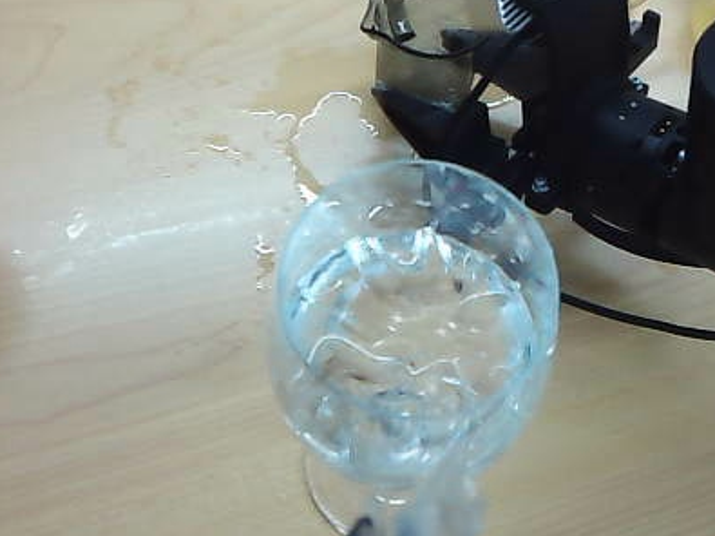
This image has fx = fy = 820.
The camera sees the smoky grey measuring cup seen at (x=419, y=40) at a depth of 38.0 cm.
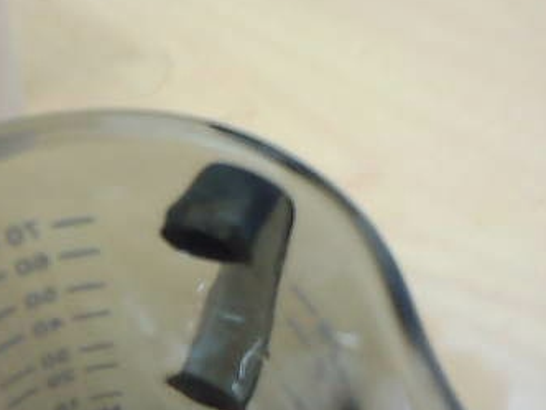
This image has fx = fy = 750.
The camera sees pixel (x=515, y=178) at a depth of 32.0 cm.
